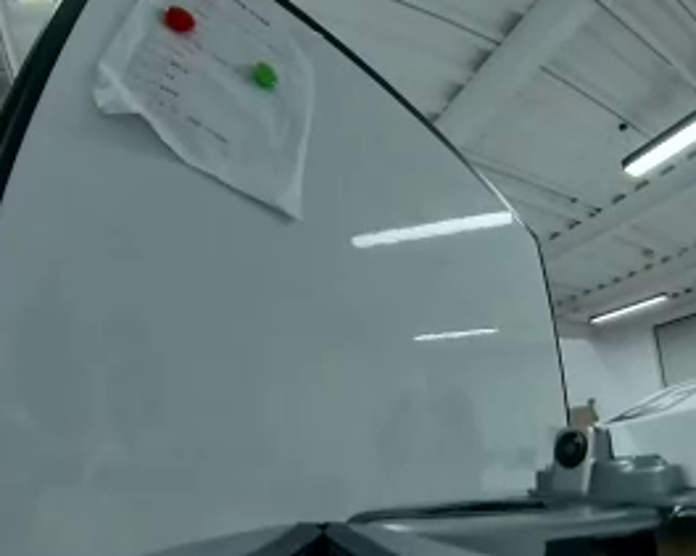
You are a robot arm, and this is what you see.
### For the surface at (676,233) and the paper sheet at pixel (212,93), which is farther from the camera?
The surface at (676,233).

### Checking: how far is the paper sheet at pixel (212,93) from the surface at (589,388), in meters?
About 6.607 meters.

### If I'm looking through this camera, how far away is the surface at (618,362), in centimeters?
About 556.2 centimeters.

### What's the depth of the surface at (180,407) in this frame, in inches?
About 9.2 inches.

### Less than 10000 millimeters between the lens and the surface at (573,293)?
Yes.

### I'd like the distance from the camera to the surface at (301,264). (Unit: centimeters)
About 35.9 centimeters.

